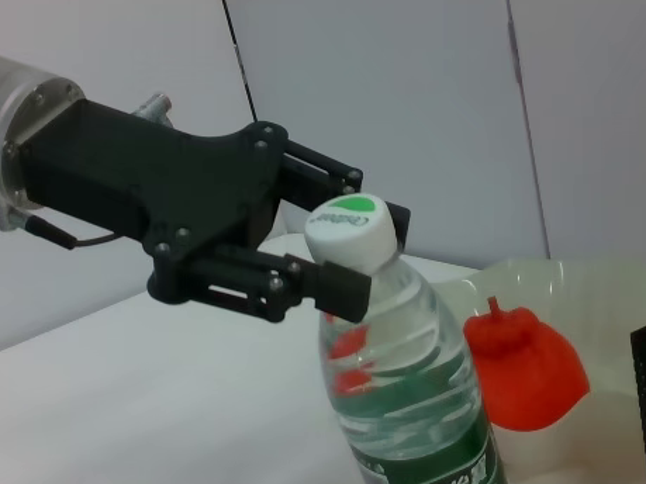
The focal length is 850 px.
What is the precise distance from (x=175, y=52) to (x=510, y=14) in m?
0.415

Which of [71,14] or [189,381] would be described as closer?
[189,381]

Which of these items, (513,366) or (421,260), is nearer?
(513,366)

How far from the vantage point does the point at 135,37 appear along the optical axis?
0.906 metres

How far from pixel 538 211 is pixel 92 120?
44.2 centimetres

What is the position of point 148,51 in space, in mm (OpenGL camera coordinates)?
(-187, 204, -915)

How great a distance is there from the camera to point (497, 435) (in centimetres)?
43.3

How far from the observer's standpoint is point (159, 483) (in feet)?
1.795

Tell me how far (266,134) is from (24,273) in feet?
1.951

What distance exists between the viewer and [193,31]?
94.1 cm

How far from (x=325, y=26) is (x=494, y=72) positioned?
0.213m

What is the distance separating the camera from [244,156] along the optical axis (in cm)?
34.6

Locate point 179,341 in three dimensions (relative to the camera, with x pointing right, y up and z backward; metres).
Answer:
(-0.131, -0.091, -0.776)

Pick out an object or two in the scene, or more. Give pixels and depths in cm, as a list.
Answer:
- orange [528, 367]: 47.5 cm
- fruit plate [614, 286]: 56.8 cm
- bottle [410, 442]: 36.3 cm

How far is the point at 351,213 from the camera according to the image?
14.25 inches

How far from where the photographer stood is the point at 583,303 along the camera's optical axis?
0.582 meters

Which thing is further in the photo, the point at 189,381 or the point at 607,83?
the point at 189,381

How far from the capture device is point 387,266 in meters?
0.357
